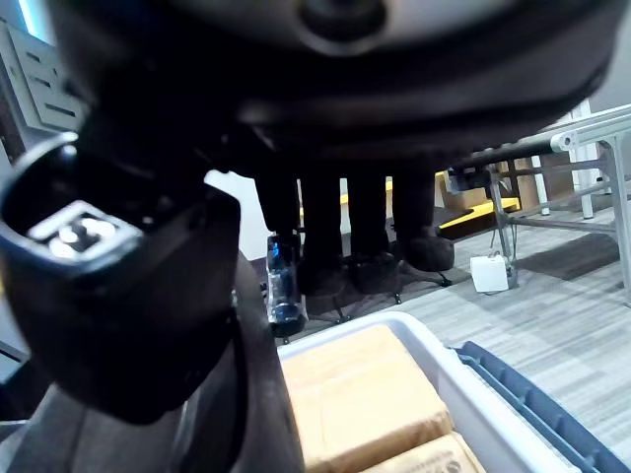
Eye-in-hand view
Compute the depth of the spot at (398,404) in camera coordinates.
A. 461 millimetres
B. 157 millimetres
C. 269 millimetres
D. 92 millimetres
C
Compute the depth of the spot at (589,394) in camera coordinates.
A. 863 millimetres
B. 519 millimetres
A
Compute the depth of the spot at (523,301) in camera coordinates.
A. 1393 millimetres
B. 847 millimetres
A
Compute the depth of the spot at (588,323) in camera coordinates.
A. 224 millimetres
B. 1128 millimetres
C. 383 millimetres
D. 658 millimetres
B
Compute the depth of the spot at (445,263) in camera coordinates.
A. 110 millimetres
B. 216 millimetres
A
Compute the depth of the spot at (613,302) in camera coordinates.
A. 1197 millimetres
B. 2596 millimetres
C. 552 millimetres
A
